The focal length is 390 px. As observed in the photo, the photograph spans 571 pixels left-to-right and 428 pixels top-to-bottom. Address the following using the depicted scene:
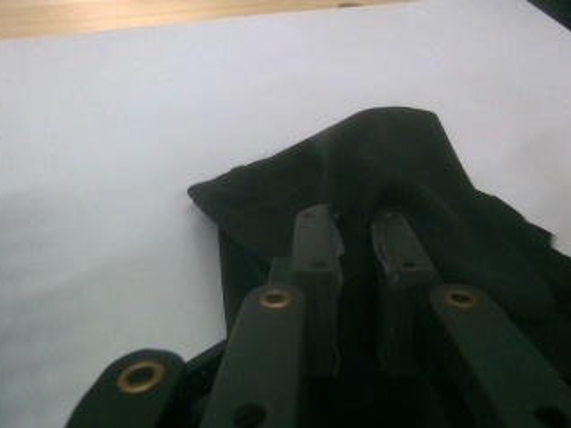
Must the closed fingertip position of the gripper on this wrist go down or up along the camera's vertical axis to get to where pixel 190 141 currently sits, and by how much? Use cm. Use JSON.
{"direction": "up", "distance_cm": 5.4}

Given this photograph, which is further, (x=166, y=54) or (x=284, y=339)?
(x=166, y=54)

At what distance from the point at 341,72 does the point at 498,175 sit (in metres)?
0.152

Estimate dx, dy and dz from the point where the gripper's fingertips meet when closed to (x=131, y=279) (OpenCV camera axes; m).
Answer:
(-0.091, 0.024, 0.080)

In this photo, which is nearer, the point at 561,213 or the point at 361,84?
the point at 561,213

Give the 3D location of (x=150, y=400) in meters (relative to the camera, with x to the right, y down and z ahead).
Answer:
(-0.018, 0.026, 0.054)

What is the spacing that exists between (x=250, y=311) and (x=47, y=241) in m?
0.169

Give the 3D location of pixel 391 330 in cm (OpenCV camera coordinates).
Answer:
(2.1, 2.3, 7.6)

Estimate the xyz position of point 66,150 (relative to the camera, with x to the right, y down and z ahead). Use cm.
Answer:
(-12.6, -3.7, 23.1)

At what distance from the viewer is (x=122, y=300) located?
18.6 cm

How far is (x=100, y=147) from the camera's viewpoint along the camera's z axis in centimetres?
23.6

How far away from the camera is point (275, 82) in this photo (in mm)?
301

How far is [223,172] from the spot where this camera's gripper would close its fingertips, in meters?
0.143

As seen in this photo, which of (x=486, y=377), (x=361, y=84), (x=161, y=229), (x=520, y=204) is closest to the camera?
(x=486, y=377)

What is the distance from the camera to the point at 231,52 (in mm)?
315

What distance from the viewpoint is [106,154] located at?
23.4 cm

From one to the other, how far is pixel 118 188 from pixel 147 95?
0.269 ft

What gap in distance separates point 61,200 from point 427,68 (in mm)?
317

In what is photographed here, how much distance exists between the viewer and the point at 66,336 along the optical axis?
0.173m

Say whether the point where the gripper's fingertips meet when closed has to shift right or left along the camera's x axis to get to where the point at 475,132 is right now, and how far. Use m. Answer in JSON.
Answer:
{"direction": "right", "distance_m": 0.141}

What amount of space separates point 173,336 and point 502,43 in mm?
446

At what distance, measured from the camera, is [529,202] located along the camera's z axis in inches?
10.71

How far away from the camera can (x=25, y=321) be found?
0.570ft

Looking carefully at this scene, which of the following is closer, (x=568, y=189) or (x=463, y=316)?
(x=463, y=316)

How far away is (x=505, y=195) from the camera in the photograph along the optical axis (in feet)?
0.894

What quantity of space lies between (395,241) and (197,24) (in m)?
0.313

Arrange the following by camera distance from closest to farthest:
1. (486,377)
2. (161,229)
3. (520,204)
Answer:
(486,377)
(161,229)
(520,204)
